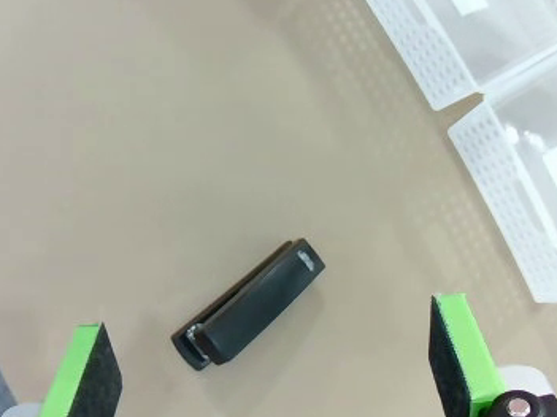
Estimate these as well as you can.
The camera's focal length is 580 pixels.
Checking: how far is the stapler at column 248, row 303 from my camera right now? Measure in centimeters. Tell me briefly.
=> The distance between the lens and the stapler at column 248, row 303 is 37.8 centimeters.
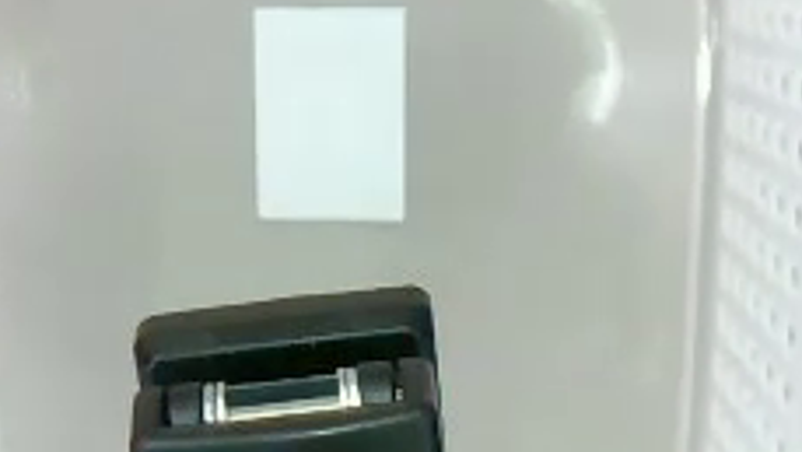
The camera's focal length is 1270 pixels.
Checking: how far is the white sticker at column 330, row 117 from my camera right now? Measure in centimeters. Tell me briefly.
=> The distance between the lens and the white sticker at column 330, row 117 is 29.7 centimeters.
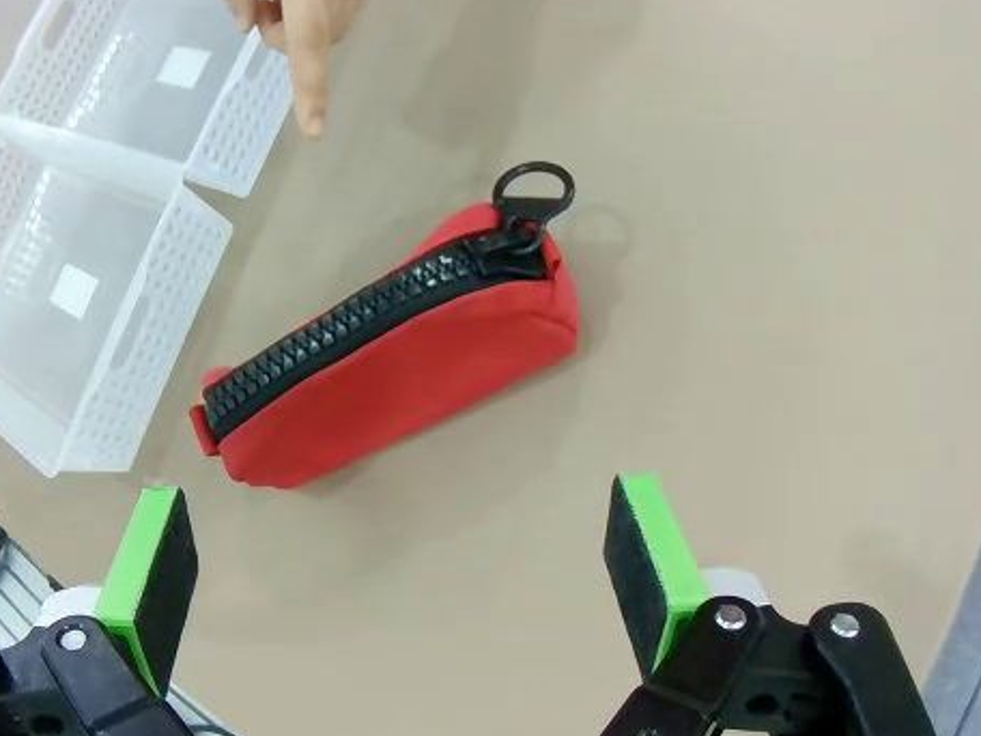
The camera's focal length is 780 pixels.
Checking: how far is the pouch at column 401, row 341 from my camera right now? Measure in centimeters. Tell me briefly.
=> The distance between the lens and the pouch at column 401, row 341 is 36.1 centimeters.
